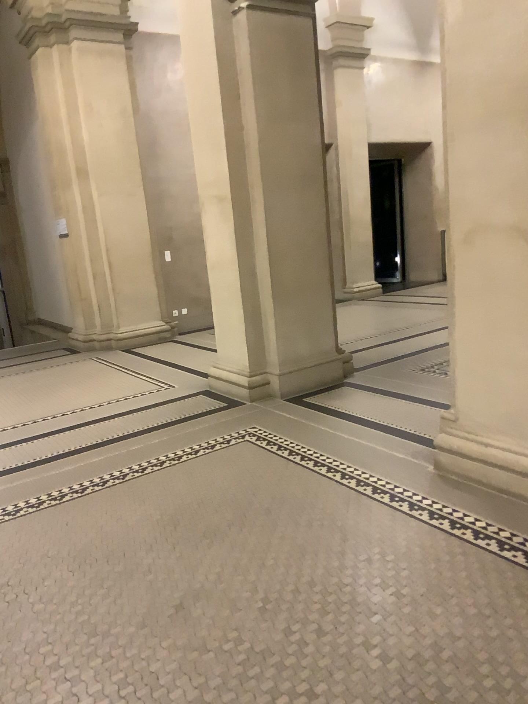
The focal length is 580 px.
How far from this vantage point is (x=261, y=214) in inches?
183

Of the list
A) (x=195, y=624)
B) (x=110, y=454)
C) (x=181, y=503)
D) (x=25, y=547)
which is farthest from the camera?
(x=110, y=454)

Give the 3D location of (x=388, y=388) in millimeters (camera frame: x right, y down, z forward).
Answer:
(1033, 359, 4809)

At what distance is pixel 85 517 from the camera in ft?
10.1

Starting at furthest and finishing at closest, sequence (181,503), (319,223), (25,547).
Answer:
1. (319,223)
2. (181,503)
3. (25,547)

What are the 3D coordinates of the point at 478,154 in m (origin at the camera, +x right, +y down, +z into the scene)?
(1.02, -0.90, 2.74)

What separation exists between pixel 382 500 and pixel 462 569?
2.17ft

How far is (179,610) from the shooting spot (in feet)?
7.30

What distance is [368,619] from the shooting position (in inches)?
82.0

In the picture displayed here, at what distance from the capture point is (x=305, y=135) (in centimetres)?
478

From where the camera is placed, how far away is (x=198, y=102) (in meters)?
4.85

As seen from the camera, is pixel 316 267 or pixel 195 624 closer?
pixel 195 624

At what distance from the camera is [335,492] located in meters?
3.09

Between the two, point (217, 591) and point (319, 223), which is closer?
point (217, 591)

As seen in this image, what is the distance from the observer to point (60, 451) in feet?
13.4

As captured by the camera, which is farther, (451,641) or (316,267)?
(316,267)

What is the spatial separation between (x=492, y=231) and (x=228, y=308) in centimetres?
263

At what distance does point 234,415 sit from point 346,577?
2.30 metres

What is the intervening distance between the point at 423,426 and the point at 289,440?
91 centimetres

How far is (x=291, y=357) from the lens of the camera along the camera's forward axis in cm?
497

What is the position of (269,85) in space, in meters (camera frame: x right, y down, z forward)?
(0.05, -2.02, 4.53)

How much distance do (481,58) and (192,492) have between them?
8.56 feet

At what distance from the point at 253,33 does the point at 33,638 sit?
4.25 metres
